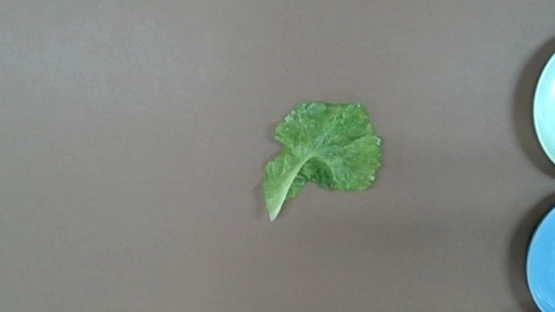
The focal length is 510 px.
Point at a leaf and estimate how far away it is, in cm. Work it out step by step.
Position in the image: (328, 139)
Edges: (265, 168), (374, 132)
Size in pixels = √((374 − 265)² + (168 − 132)²) = 115 px
True size ≈ 14.1 cm
Distance from the camera = focal length × true size ÷ size in pixels = 510 × 14.1 ÷ 115 = 62.5 cm
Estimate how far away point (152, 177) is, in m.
0.632
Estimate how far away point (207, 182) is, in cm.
63.6
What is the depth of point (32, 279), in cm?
64.1
